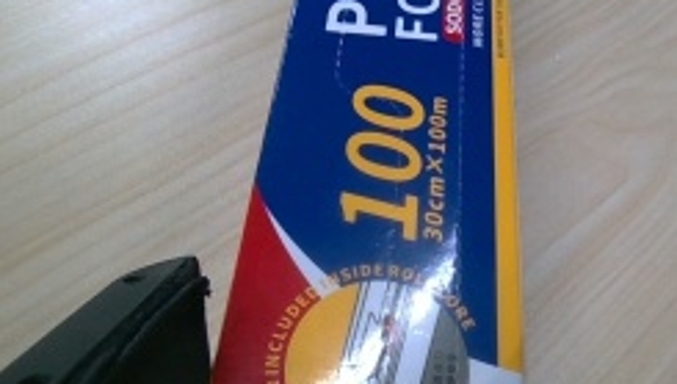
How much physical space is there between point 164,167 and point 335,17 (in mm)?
73

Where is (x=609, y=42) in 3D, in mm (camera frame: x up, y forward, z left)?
(55, 217, -100)

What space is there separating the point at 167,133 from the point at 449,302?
11.7cm

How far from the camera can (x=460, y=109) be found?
12.4 cm

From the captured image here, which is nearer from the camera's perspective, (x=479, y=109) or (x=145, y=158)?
(x=479, y=109)

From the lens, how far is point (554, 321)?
0.516ft

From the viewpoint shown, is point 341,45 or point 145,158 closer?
point 341,45

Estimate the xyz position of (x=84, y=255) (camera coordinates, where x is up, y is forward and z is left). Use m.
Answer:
(-0.017, 0.166, 0.067)

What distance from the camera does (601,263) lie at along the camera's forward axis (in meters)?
0.167

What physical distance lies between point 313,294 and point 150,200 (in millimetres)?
89

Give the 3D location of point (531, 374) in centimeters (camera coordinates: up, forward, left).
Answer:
(-4.8, 14.9, -5.1)

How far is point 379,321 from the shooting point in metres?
0.100

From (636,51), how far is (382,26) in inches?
5.06

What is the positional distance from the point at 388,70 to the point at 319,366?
0.065 m

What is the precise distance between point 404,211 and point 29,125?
0.130m

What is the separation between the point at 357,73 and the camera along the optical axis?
0.129m

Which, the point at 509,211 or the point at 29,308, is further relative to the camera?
the point at 29,308

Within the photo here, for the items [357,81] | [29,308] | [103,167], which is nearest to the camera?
[357,81]

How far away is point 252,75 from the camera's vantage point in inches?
7.95

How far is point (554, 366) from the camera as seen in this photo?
5.93 inches

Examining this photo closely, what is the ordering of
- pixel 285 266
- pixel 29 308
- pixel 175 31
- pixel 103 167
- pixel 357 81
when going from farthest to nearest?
pixel 175 31, pixel 103 167, pixel 29 308, pixel 357 81, pixel 285 266

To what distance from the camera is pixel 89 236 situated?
16.9 cm

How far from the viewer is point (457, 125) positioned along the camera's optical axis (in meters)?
0.121
